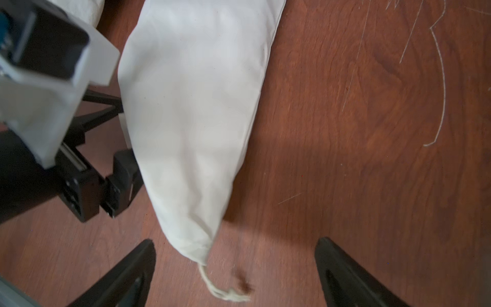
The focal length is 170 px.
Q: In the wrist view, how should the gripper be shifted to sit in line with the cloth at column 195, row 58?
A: 1.8 inches to the left and 3.5 inches up to line up with the cloth at column 195, row 58.
